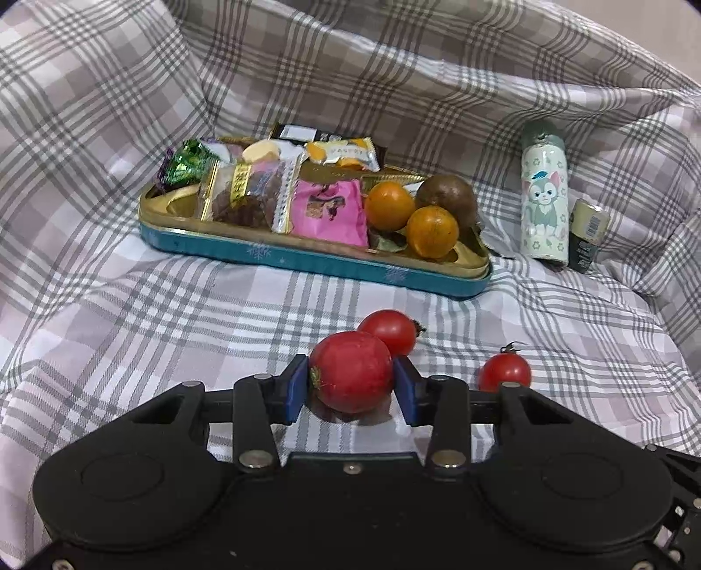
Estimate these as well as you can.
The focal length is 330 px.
### Estimate the distance from the camera to the spot at (453, 332).
Approx. 22.3 centimeters.

### Is the spot at (323, 144) less than 40 centimeters away from where the picture was taken? (Y/N)
Y.

### Of the spot at (97, 351) and the spot at (455, 50), which one is farther from the camera?
The spot at (455, 50).

### Which has the larger distance to the camera, the spot at (213, 112) or the spot at (84, 272)?
The spot at (213, 112).

### From where this photo was taken, how far away is the spot at (179, 196)?
Approx. 22.5 centimeters.

### Tell me the distance between the spot at (323, 144) and the spot at (97, 351).
Approx. 30.4 centimeters.

### How far are the spot at (84, 272) and the spot at (179, 196) from each other?
Approx. 9.8 centimeters.

